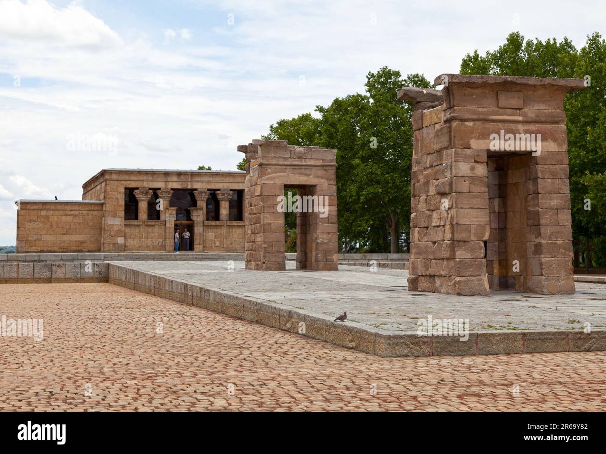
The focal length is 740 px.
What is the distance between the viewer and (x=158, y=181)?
47.8m

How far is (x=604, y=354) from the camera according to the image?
26.4 ft

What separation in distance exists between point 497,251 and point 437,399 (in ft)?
33.5

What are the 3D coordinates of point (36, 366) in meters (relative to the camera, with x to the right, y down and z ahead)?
(-2.69, 1.41, 7.49)

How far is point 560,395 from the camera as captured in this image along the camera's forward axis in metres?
5.92

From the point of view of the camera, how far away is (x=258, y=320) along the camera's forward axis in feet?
37.1

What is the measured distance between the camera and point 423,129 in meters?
14.9

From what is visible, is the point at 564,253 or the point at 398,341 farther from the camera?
the point at 564,253

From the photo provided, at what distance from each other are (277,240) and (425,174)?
10.1 m

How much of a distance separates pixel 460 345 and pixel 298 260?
17579 mm

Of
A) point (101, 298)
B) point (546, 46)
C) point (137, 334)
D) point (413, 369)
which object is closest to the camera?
point (413, 369)

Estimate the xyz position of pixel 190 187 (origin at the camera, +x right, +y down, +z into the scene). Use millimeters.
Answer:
(-7352, -2590, 48435)

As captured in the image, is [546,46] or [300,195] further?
[546,46]

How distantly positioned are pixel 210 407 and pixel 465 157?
30.7 ft

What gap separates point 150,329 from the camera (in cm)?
1076

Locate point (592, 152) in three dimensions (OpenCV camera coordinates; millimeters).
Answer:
(14248, -3685, 36536)

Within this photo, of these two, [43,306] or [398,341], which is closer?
[398,341]

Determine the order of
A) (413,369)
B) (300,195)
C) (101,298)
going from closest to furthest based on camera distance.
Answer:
1. (413,369)
2. (101,298)
3. (300,195)

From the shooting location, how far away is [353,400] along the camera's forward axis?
5.75 metres

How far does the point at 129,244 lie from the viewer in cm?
4665

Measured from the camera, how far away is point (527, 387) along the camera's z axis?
246 inches

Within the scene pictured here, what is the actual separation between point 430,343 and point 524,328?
1253 mm
